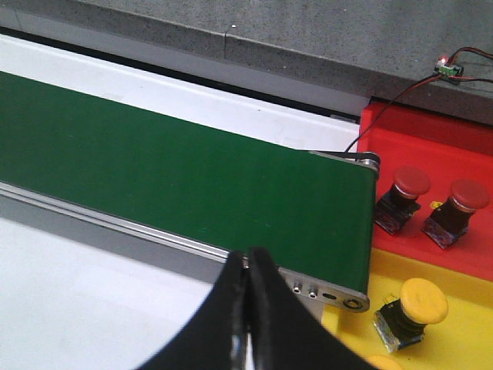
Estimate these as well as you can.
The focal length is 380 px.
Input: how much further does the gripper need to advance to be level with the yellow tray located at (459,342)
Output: Roughly 18.4 cm ahead of the tips.
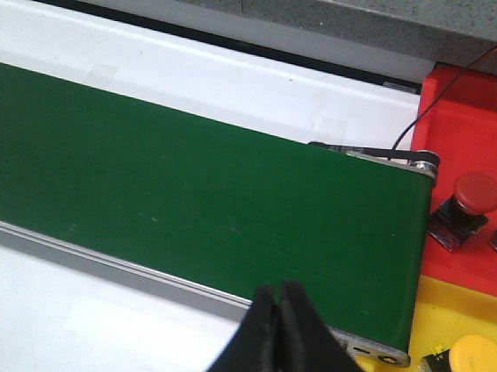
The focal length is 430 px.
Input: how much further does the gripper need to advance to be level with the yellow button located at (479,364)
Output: Roughly 12.8 cm ahead of the tips.
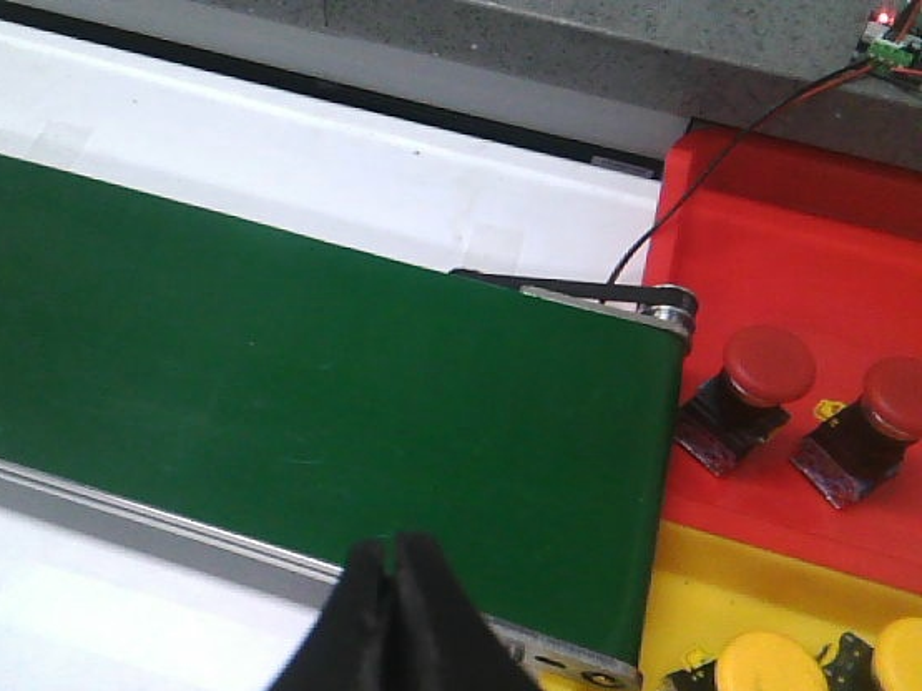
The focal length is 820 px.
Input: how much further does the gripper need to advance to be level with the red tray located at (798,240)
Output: Roughly 38.2 cm ahead of the tips.
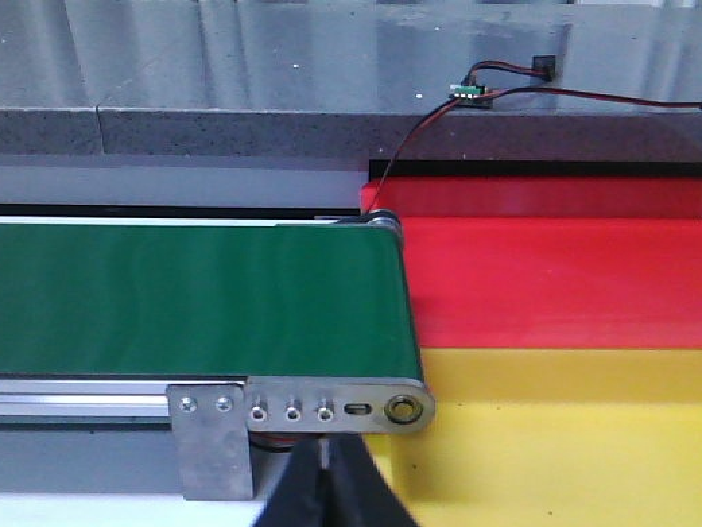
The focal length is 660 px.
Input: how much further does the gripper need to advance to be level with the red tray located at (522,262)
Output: Roughly 39.6 cm ahead of the tips.
